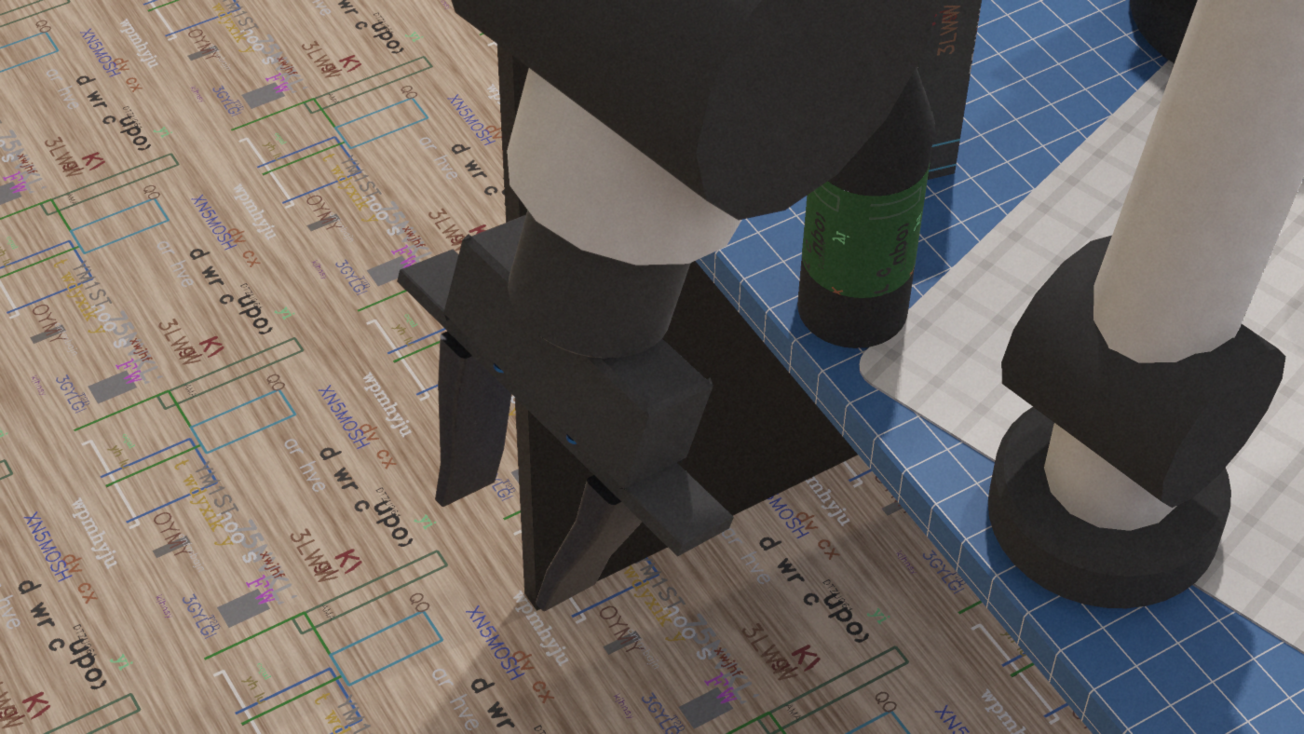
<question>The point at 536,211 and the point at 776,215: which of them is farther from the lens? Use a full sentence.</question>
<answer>Comparing the point at 776,215 and the point at 536,211, the more distant object is the point at 776,215.</answer>
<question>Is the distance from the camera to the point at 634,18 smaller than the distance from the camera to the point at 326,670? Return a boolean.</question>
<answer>True</answer>
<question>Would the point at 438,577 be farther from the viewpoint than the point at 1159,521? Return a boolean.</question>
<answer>True</answer>
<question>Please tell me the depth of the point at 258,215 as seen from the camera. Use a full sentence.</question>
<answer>From where the picture was taken, the point at 258,215 is about 2.15 m away.</answer>
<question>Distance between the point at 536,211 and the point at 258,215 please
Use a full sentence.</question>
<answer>distance from the point at 536,211 to the point at 258,215 is roughly 1.56 m</answer>
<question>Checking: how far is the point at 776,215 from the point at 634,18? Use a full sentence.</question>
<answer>Between the point at 776,215 and the point at 634,18, the distance is 0.75 m.</answer>
